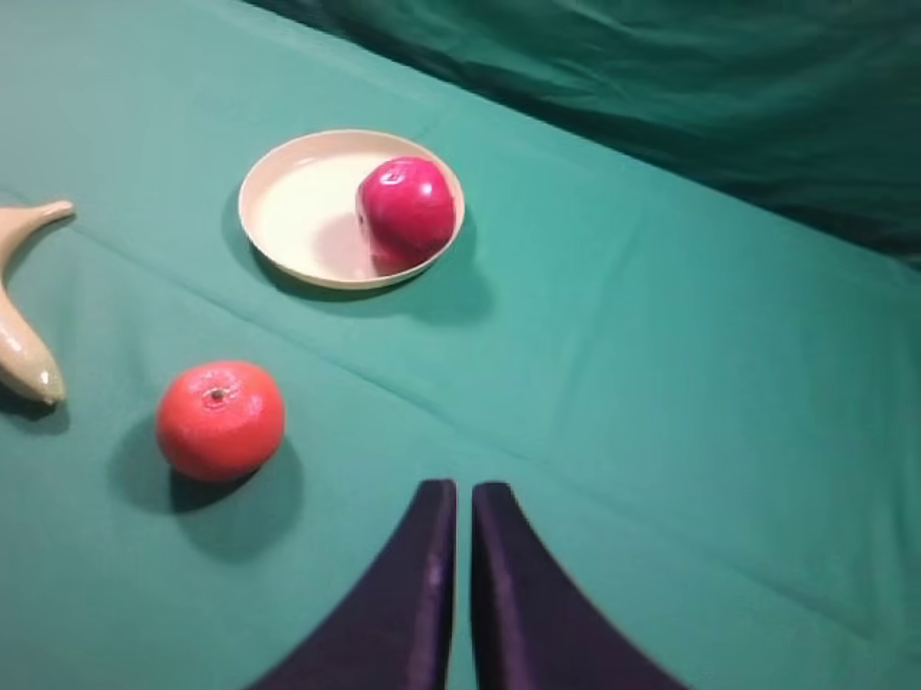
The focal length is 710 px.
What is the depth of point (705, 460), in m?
0.50
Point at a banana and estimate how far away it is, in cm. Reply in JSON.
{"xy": [30, 373], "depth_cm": 45.3}
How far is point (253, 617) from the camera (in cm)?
40.4
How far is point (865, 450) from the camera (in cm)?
51.3
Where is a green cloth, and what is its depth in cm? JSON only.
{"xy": [682, 367], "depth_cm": 54.3}
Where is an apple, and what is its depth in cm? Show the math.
Position in the image: (222, 410)
Edges: (220, 361), (220, 480)
Apparent span = 480 - 361 = 119 px
Physical span ≈ 7.2 cm
Distance from the camera = focal length × physical span / apparent span = 710 × 7.2 / 119 = 43.0 cm
